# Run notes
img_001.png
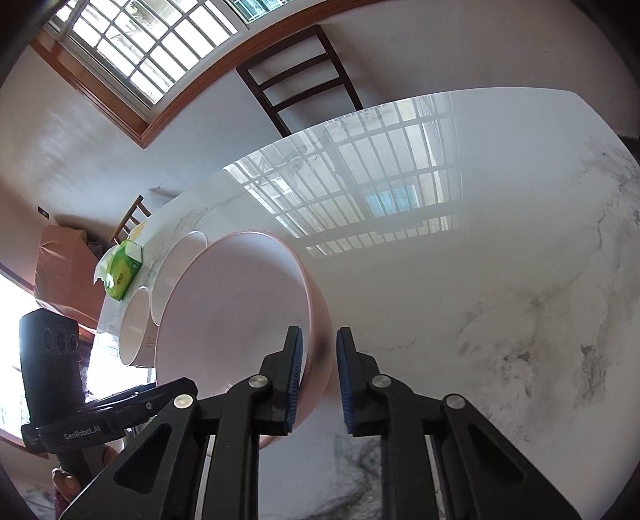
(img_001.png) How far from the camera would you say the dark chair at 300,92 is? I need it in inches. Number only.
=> 29.5
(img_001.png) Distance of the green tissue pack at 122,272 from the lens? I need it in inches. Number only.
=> 18.0
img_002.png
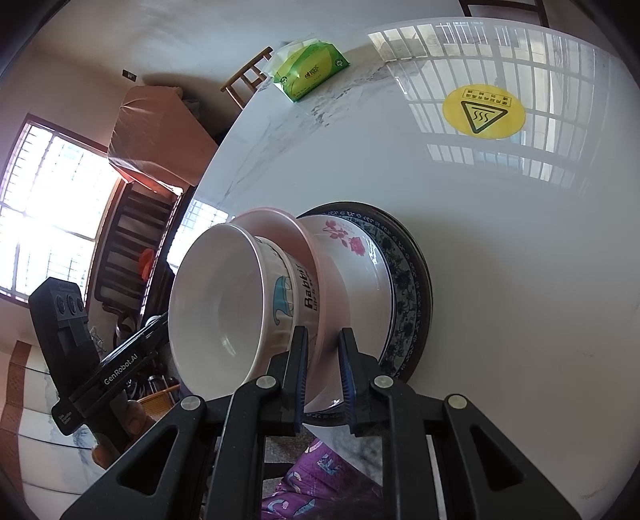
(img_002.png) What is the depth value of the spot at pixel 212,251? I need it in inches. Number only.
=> 6.8
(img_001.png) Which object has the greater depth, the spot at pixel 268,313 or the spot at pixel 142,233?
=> spot at pixel 142,233
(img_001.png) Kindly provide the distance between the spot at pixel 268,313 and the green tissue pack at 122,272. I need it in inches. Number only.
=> 20.3
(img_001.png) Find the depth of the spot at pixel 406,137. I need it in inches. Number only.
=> 9.8
